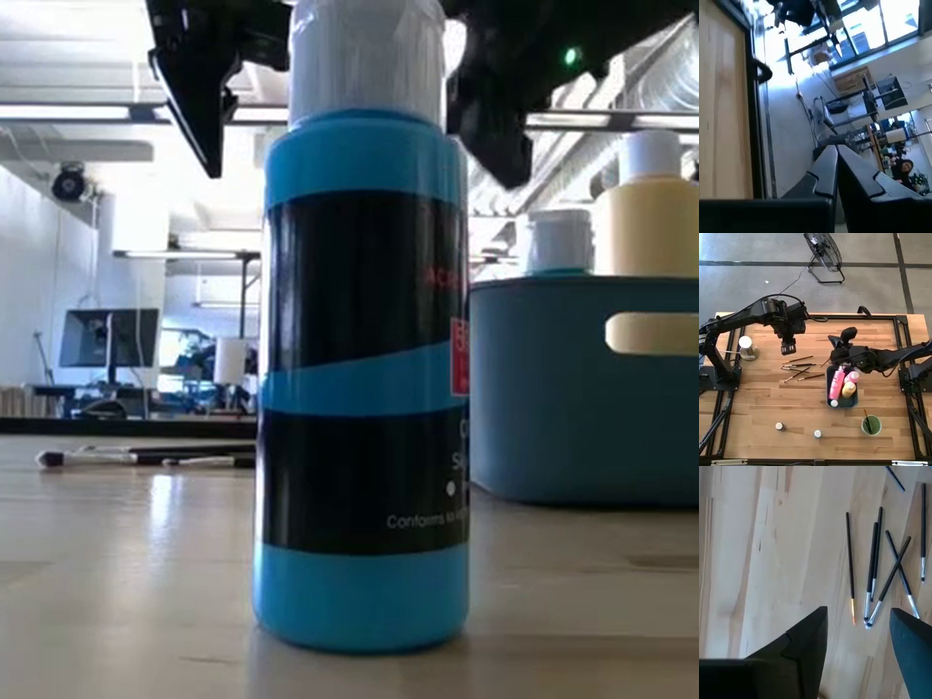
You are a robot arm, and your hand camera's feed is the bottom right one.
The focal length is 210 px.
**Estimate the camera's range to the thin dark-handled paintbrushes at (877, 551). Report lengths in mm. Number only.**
313

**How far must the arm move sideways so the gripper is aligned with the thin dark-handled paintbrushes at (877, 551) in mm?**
right: 41

